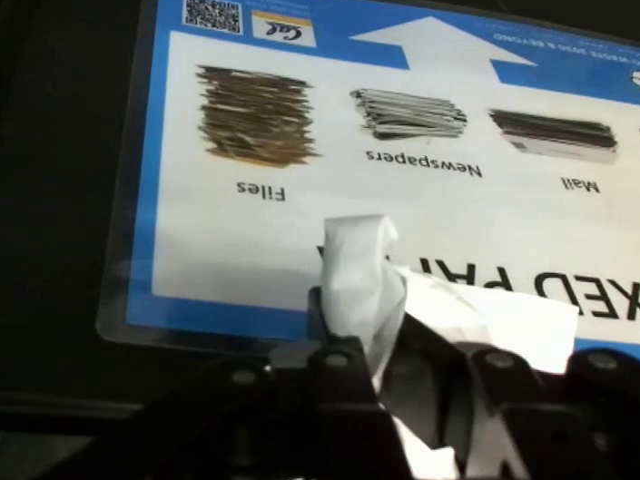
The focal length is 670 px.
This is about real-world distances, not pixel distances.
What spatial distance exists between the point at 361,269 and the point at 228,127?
0.11 metres

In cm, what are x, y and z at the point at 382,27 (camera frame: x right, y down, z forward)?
(3.0, -10.3, 33.0)

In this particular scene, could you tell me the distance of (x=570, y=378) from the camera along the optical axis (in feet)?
0.42

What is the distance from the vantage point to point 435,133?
0.28 metres

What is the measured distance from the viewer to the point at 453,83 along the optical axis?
312mm

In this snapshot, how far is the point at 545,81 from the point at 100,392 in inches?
10.45

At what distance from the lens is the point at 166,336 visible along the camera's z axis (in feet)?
0.58

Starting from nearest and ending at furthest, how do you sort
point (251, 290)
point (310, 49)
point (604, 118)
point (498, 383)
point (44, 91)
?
1. point (498, 383)
2. point (251, 290)
3. point (44, 91)
4. point (310, 49)
5. point (604, 118)

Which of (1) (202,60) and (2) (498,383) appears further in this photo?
(1) (202,60)

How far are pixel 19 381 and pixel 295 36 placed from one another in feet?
0.66

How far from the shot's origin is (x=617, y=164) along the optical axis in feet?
1.00

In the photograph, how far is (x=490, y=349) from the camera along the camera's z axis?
13.8 cm

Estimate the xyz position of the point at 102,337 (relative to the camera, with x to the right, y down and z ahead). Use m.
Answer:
(-0.058, 0.026, 0.172)

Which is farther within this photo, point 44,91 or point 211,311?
point 44,91

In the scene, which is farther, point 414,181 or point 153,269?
point 414,181

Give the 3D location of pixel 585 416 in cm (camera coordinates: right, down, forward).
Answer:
(4.6, 3.1, 12.3)

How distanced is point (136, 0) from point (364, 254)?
0.19m

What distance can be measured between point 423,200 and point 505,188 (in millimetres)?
39

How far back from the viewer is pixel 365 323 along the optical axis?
0.15 metres

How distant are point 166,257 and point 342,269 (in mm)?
62

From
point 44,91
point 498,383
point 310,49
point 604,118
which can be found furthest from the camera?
point 604,118

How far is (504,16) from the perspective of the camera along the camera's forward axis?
0.38 metres

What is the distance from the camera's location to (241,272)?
0.20m
